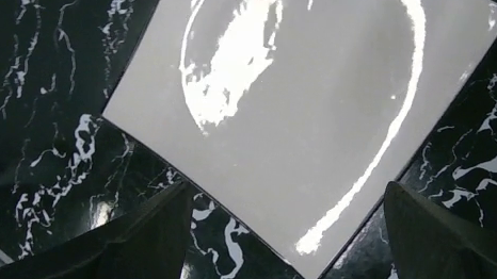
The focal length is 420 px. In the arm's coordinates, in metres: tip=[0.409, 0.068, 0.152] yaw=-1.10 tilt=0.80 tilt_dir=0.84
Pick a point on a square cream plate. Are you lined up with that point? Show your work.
Square cream plate: pixel (305, 50)
Spot straight below the gripper: (358, 141)
Gap right in the image ≈ -0.036 m
Gap up in the image ≈ 0.059 m
Image right, in the arm's axes = (cos(yaw), sin(yaw)) = (cos(-1.10), sin(-1.10)) = (0.454, -0.891)
Image up, in the arm's axes = (-sin(yaw), cos(yaw)) = (0.891, 0.454)
Move = gap right × image right + gap up × image up = -0.036 × (0.454, -0.891) + 0.059 × (0.891, 0.454) = (0.036, 0.059) m
Target = tip + move = (0.409, 0.068) + (0.036, 0.059) = (0.445, 0.127) m
Length of the move = √(0.036² + 0.059²) = 0.069 m
Lined up (within 0.02 m)? 0.069 ≥ 0.02, so no
